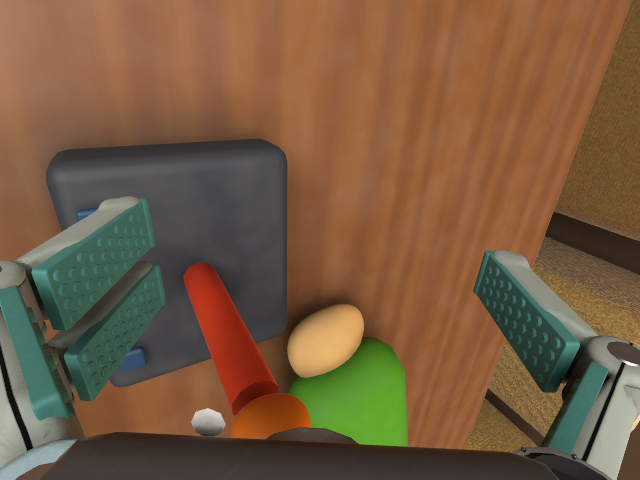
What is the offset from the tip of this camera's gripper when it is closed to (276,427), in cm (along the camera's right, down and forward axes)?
(-1.7, 6.6, 0.6)

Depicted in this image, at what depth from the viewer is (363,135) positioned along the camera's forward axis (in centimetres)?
34.0

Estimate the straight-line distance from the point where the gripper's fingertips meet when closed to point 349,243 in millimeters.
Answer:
260

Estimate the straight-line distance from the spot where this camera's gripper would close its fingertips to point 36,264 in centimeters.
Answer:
8.3

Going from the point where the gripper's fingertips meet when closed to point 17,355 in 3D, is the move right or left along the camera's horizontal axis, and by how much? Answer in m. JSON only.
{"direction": "left", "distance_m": 0.049}

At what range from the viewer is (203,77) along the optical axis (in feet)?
0.827

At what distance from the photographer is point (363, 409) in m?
0.378

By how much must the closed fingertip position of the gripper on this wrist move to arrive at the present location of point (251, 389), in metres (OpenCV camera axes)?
(-0.031, 0.062, 0.031)

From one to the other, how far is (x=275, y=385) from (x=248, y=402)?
0.014 metres

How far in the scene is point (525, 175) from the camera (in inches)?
19.87

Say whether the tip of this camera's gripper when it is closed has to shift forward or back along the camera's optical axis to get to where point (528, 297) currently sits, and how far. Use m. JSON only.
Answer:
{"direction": "back", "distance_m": 0.030}

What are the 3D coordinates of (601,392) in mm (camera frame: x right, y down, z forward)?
(59, 32, 73)

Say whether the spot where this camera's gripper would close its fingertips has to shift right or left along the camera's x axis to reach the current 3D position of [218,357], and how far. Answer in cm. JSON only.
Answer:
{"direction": "left", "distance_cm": 5.2}

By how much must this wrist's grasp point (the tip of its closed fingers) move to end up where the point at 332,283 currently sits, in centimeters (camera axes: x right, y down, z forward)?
(1.5, 4.2, 27.1)

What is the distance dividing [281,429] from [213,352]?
6.7cm

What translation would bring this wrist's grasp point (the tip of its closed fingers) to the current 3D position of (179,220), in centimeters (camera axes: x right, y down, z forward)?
(-9.4, -2.1, 10.3)

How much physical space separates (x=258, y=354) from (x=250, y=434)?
50 mm

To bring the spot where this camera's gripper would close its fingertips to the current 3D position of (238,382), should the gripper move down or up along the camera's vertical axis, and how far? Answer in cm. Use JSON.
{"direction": "down", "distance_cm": 5.9}

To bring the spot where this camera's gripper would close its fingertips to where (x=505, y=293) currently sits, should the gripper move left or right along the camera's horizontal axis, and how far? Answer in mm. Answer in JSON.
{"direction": "right", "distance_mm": 61}

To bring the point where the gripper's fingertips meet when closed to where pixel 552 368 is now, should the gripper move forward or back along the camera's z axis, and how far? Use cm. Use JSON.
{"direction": "back", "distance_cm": 4.2}
